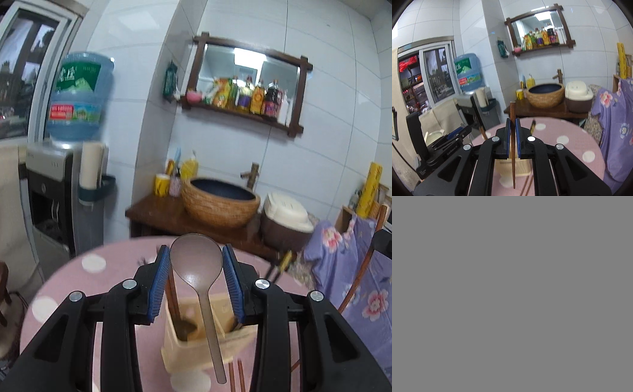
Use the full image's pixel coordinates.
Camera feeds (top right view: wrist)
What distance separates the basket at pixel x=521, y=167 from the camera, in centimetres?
25.6cm

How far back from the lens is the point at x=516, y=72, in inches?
46.1in

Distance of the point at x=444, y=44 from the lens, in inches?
30.5in

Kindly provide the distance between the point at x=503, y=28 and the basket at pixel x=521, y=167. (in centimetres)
134.7cm

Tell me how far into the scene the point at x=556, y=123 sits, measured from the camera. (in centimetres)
55.2cm

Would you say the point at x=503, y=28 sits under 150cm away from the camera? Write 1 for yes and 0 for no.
1

